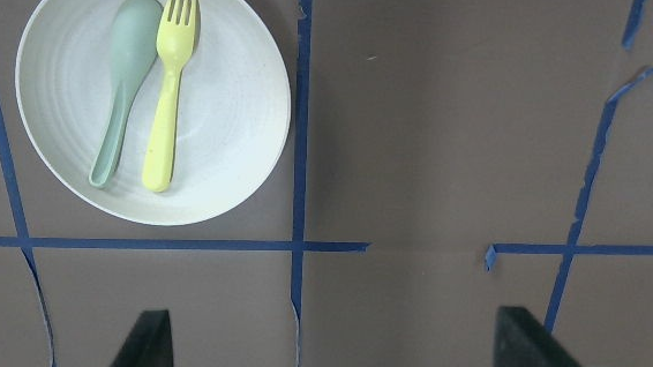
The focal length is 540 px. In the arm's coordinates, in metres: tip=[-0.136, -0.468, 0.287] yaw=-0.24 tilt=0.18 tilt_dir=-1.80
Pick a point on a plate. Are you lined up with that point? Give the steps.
Plate: at (235, 94)
Spot straight below the gripper: (314, 105)
Error right in the picture ≈ -0.058 m
Error up in the picture ≈ 0.011 m
Picture right, in the arm's axes = (cos(yaw), sin(yaw)) = (cos(-0.24), sin(-0.24)) = (0.971, -0.238)
Picture up, in the arm's axes = (-sin(yaw), cos(yaw)) = (0.238, 0.971)
Move = error right * picture right + error up * picture up = -0.058 * (0.971, -0.238) + 0.011 * (0.238, 0.971) = (-0.054, 0.024) m
Goal = tip + move = (-0.136, -0.468) + (-0.054, 0.024) = (-0.190, -0.444) m
Length of the move = sqrt((-0.054)^2 + 0.024^2) = 0.059 m
Lined up (within 0.02 m)? 0.059 >= 0.02, so no
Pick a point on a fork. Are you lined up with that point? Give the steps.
Fork: at (177, 29)
Spot straight below the gripper: (314, 105)
Error right in the picture ≈ -0.094 m
Error up in the picture ≈ 0.060 m
Picture right, in the arm's axes = (cos(yaw), sin(yaw)) = (cos(-0.24), sin(-0.24)) = (0.971, -0.238)
Picture up, in the arm's axes = (-sin(yaw), cos(yaw)) = (0.238, 0.971)
Move = error right * picture right + error up * picture up = -0.094 * (0.971, -0.238) + 0.060 * (0.238, 0.971) = (-0.077, 0.081) m
Goal = tip + move = (-0.136, -0.468) + (-0.077, 0.081) = (-0.213, -0.387) m
Length of the move = sqrt((-0.077)^2 + 0.081^2) = 0.112 m
Lined up (within 0.02 m)? 0.112 >= 0.02, so no
